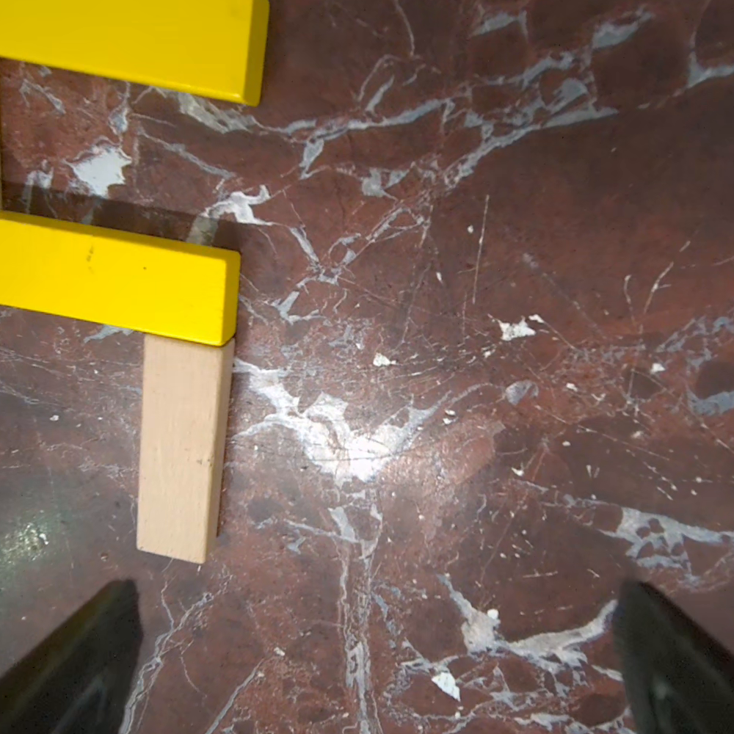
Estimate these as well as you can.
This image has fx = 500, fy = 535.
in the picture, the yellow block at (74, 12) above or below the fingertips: above
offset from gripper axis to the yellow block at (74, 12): 3.6 in left, 3.9 in up
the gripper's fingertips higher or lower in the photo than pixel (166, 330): lower
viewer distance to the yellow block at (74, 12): 5.9 in
